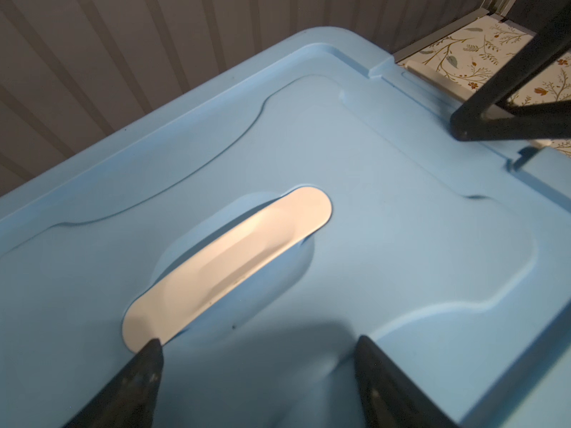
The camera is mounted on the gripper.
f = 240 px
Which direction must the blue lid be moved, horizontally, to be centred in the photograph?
left

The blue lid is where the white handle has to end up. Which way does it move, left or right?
right

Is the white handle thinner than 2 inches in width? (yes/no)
yes

